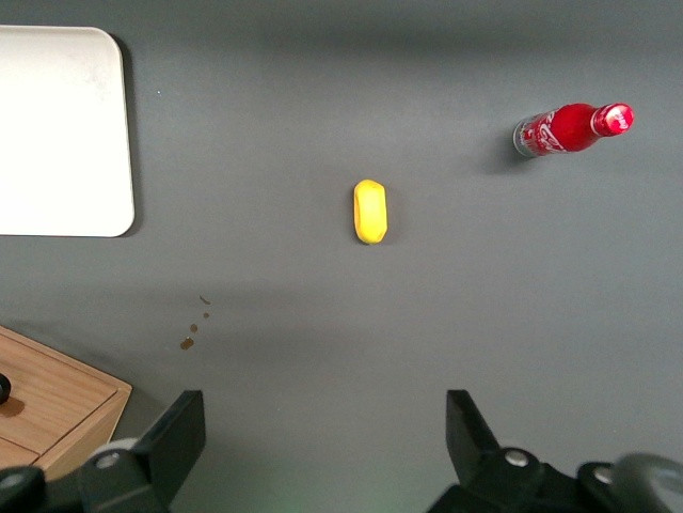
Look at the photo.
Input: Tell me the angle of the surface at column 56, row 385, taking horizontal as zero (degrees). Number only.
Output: 90
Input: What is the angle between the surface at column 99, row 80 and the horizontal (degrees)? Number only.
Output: 0
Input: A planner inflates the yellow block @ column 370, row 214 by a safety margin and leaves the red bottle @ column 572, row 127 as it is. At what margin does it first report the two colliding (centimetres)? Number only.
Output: 17.4
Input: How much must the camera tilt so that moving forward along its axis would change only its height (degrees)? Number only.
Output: 11
